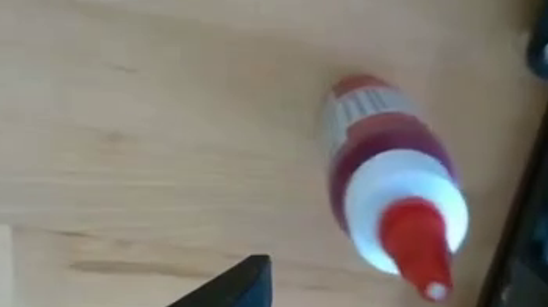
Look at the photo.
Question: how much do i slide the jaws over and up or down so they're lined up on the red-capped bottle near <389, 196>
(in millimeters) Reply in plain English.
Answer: Correction is 2 mm left and 16 mm up.

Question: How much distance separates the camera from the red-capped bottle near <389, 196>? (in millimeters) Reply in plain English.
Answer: Close to 112 mm.

